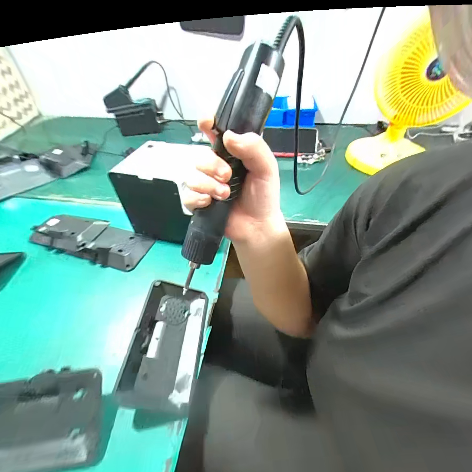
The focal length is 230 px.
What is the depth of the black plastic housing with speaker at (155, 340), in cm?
30.9
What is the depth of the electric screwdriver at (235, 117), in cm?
21.4
